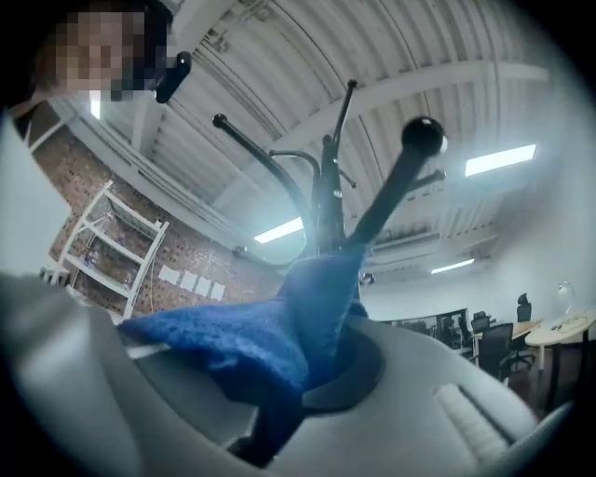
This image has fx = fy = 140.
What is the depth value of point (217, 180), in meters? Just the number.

2.041

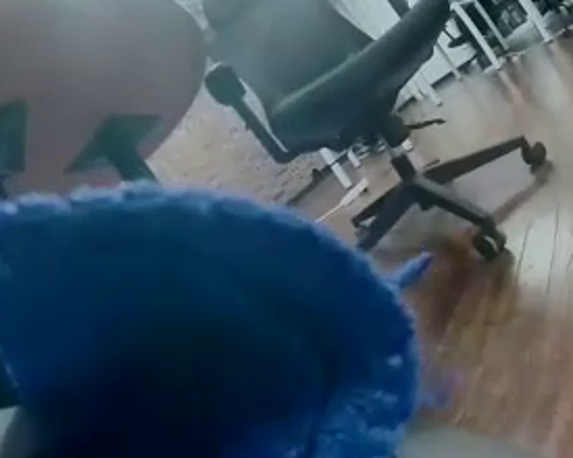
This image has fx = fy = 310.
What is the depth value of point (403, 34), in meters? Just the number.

0.592

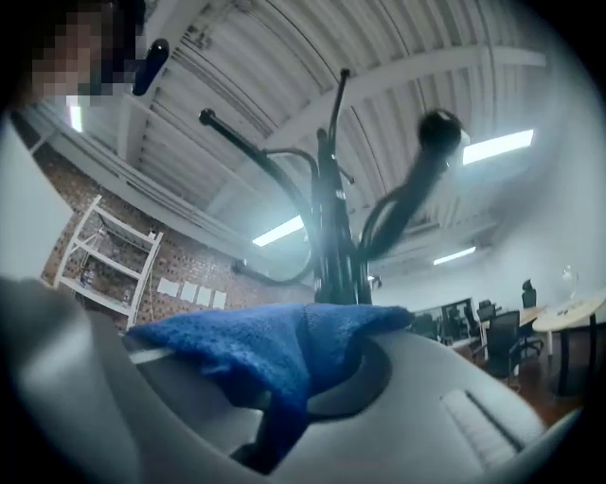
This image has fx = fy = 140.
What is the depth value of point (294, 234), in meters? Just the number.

2.926

